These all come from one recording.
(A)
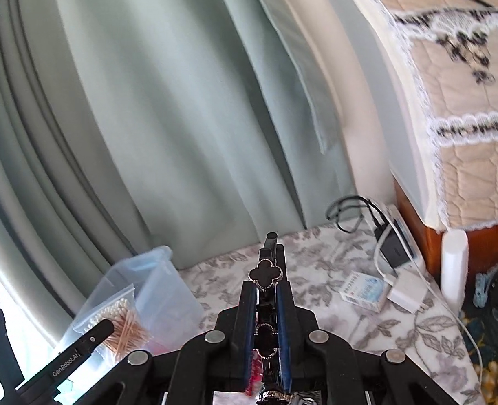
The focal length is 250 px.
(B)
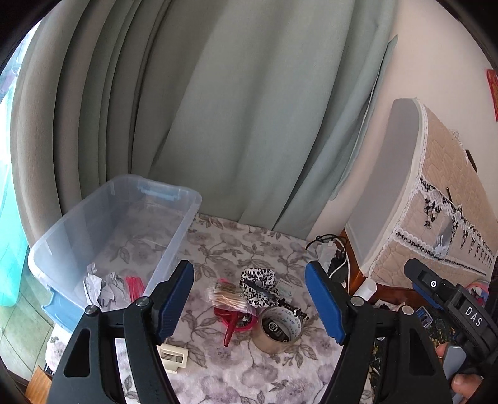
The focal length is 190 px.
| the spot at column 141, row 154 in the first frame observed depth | 19in |
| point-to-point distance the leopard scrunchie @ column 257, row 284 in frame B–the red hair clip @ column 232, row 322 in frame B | 3in |
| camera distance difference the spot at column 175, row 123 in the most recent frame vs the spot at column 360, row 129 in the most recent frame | 3in |
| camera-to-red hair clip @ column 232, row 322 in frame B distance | 12in |
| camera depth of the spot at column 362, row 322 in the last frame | 2in |
